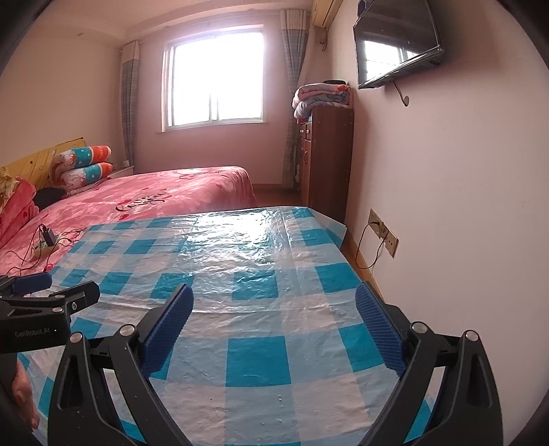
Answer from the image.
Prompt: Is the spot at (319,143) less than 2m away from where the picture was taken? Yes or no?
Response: Yes

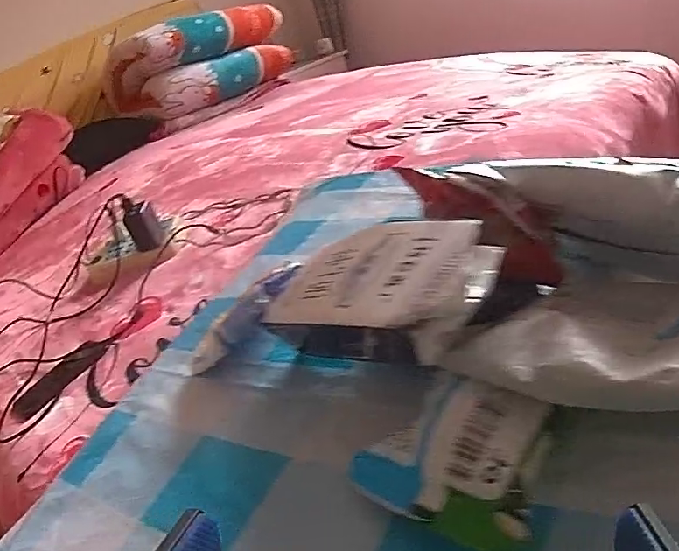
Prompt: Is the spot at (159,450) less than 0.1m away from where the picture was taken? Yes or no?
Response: No

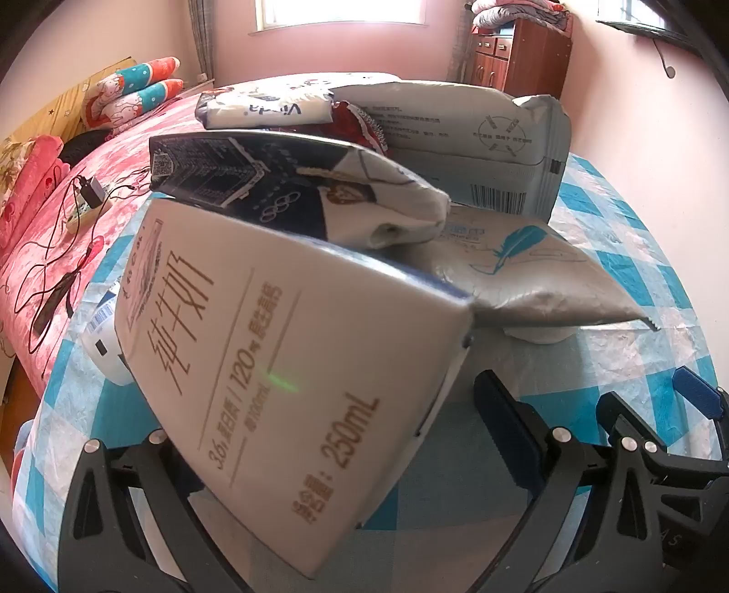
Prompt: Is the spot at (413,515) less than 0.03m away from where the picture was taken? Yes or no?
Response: No

